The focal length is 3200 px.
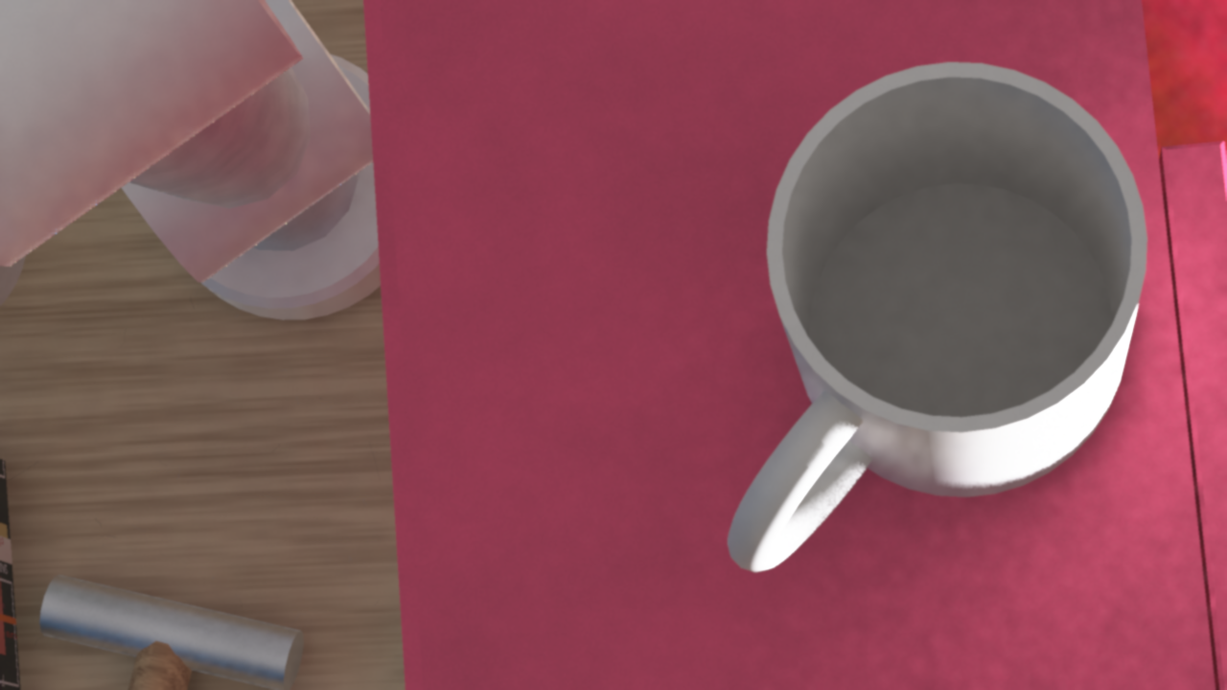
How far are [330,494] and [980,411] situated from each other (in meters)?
0.713

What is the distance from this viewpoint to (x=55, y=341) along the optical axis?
141.8 centimetres

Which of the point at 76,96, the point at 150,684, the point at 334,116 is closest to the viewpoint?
the point at 76,96

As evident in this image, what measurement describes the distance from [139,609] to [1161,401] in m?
0.740

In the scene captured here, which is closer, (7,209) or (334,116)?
(7,209)

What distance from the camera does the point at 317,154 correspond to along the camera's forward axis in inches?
49.93

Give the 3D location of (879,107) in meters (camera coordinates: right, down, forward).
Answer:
(0.053, -0.047, 0.638)

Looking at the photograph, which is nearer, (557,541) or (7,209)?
(557,541)

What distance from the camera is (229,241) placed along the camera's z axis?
1278 mm

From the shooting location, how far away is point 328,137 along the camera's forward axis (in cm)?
126.6

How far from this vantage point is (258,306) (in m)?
1.377

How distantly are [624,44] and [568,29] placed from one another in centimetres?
1.4

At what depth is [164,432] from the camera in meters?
1.405

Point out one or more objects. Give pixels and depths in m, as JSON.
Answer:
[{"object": "mug", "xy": [944, 293], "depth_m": 0.715}]

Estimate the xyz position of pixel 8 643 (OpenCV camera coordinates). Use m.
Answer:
(-0.261, 0.129, 1.381)

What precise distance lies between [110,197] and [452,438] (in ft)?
2.393

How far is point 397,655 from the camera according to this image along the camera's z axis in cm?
137.6

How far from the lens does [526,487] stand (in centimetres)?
72.3
